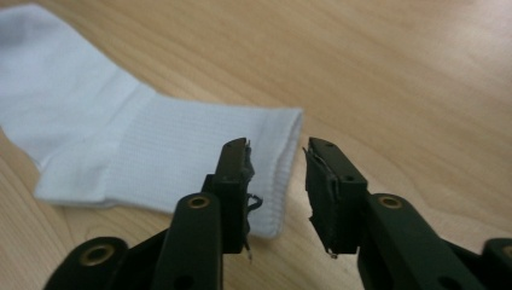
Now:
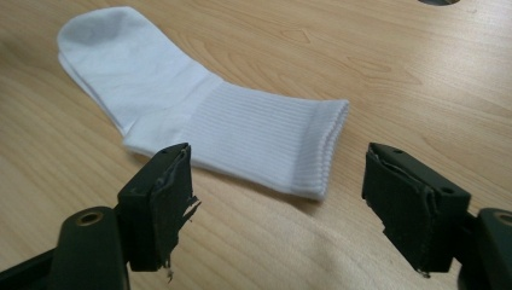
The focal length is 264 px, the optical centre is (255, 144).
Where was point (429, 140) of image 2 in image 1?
[476, 58]
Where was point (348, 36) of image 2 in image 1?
out of view
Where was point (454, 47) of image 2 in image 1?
out of view
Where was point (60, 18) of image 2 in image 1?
out of view
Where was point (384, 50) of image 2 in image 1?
out of view
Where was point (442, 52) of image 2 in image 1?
out of view
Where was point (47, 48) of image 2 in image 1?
out of view
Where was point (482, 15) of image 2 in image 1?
out of view
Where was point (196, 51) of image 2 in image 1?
out of view
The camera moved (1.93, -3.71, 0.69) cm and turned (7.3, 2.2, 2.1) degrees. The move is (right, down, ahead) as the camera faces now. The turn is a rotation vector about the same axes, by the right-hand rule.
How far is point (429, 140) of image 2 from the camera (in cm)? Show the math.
Same point in image 1: (476, 58)
Lens distortion: small
Without the rotation = (476, 58) rotated by (-7.3, -2.2, -2.1) degrees = (450, 89)
Parallax in y = 89 - 140 = -51 px
Pixels from centre = 89 - 144 = -55 px
Depth = (focal length * move down - pixels from centre * move ahead) / parallax = (264 * (-3.71) - (-55) * 0.69) / (-51) = (-979.44 - (-37.95)) / (-51) = -941.49 / (-51) = 18.5 cm
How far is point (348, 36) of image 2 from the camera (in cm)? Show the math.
Same point in image 1: out of view, so can't triangulate
Depth ~ 23.9 cm
